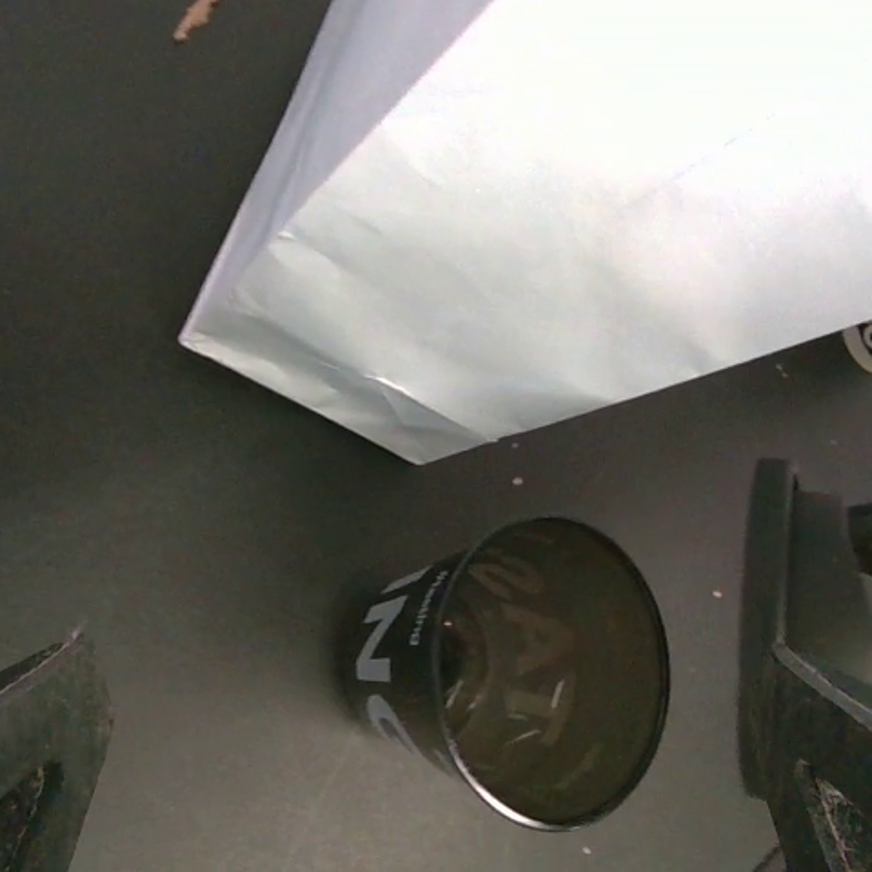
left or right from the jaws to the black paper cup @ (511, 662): right
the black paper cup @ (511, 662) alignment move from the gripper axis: 3 cm right and 13 cm down
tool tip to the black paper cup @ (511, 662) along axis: 14 cm
